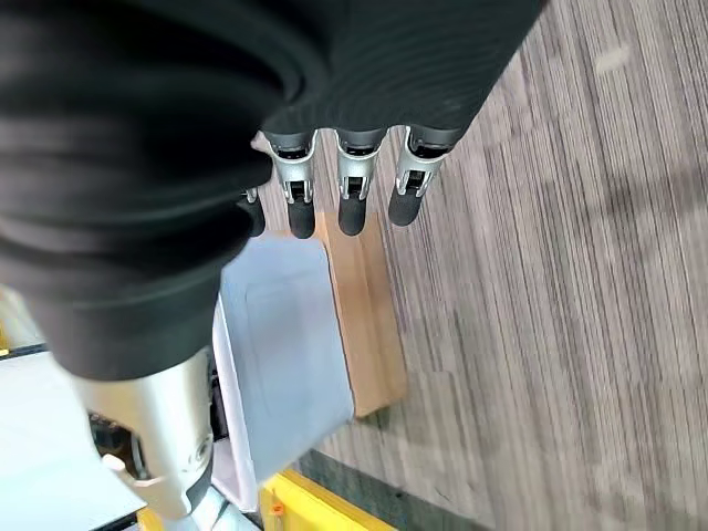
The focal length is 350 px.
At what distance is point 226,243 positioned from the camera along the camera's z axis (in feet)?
0.212

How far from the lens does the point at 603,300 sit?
434mm

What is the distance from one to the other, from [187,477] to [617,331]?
1.674 feet

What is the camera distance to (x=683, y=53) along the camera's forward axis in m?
0.340

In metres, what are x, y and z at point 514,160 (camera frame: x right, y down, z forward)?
(0.243, -0.167, 0.481)

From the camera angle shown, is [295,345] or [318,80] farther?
[295,345]

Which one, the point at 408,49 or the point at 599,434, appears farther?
the point at 599,434

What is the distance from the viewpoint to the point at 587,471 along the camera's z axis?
480 millimetres

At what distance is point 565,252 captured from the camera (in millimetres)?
455

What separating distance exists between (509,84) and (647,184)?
0.209m

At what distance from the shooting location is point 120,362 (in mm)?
59

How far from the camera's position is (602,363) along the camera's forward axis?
44.7 centimetres

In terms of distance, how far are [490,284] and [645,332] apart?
188 millimetres

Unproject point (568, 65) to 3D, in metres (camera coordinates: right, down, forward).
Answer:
(0.274, -0.258, 0.417)

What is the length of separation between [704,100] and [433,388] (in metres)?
0.527

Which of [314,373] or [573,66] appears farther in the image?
[314,373]

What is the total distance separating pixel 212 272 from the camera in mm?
64

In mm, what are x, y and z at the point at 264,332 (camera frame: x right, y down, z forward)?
(-102, 70, 493)

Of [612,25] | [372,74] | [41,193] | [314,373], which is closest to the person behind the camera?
[41,193]

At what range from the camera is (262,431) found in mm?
479

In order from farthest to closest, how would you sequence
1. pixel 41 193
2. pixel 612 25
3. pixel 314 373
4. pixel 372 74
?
pixel 314 373 > pixel 612 25 > pixel 372 74 > pixel 41 193

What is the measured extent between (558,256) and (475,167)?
172mm

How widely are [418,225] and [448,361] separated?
0.246 metres
